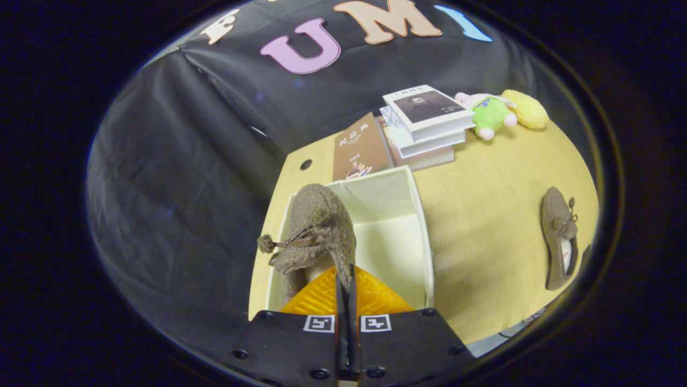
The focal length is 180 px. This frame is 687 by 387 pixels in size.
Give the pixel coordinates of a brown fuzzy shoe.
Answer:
(316, 230)

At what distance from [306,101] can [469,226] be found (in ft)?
2.65

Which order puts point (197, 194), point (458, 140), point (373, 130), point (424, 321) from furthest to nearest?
point (197, 194) > point (373, 130) > point (458, 140) > point (424, 321)

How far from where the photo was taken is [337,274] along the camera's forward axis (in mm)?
122

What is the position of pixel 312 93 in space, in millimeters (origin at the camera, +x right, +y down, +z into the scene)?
(-155, -539, 636)

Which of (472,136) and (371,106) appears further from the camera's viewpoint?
(371,106)

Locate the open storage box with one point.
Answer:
(416, 215)

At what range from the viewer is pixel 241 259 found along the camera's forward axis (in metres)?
0.57

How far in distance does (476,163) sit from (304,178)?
52.6 centimetres

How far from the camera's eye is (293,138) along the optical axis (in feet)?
2.74

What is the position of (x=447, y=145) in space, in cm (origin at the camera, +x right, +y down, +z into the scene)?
(22.5, -14.0, 33.6)

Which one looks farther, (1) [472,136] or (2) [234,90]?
(2) [234,90]

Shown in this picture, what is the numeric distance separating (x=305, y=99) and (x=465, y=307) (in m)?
0.96

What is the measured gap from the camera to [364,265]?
1.018ft

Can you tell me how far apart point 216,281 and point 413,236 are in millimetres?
676

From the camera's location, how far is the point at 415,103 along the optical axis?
0.38m

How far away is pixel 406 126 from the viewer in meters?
0.34

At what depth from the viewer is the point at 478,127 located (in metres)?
0.31

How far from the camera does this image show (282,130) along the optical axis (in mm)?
792
